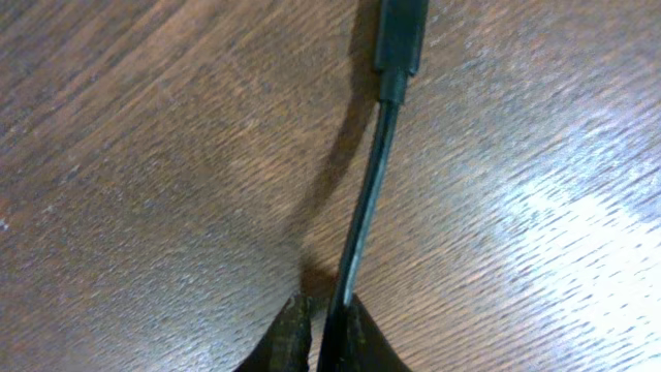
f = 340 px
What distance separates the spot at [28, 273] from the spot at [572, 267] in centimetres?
16.1
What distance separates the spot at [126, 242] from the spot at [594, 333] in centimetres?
14.1
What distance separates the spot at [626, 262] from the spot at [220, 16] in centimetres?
12.8
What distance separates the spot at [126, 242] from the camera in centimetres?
9.7
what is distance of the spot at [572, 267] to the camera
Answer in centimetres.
9.4
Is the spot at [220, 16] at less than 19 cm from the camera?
Yes.
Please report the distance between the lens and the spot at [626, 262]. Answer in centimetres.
9.3
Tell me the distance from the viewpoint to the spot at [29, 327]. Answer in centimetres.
10.6
